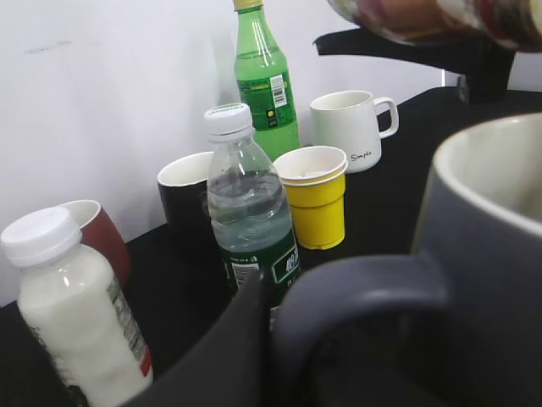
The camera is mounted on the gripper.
Work out how much farther the surface at (x=259, y=74) lies from the camera than the yellow cup located at (x=314, y=196) does. In inches, please. Digits only. If something is missing from the image, reply 'can't see it'.

3.2

the depth at the white mug located at (x=348, y=128) in inches? Digits only. If something is missing from the image, reply 'can't see it'.

21.0

i need the depth for the green soda bottle
In inches, please. Digits only. If something is missing from the image, reply 'can't see it'.

18.2

the surface at (x=18, y=303) further than 5 inches from cam

yep

Does the surface at (x=356, y=162) or the black cup located at (x=184, y=199) sit farther from the camera? If something is missing from the image, reply 'can't see it'.

surface at (x=356, y=162)

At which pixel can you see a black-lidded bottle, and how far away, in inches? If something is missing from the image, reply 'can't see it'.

can't see it

